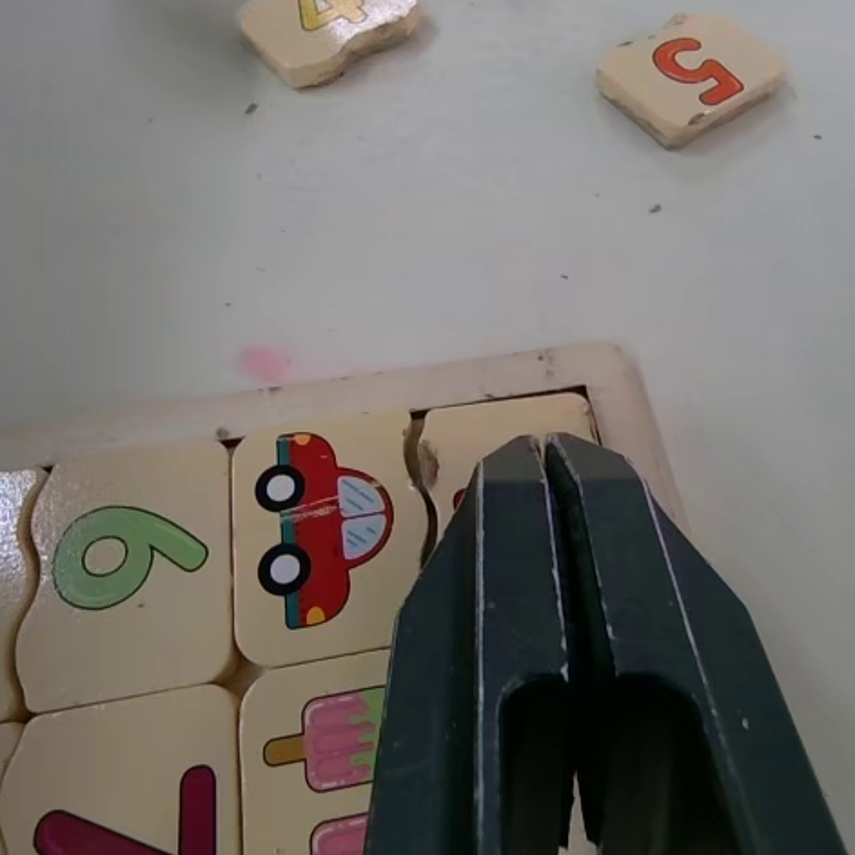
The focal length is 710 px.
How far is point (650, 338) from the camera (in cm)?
11.9
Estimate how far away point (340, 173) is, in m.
0.14
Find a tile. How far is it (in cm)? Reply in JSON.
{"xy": [129, 618], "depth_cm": 9.5}
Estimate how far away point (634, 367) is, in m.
0.12
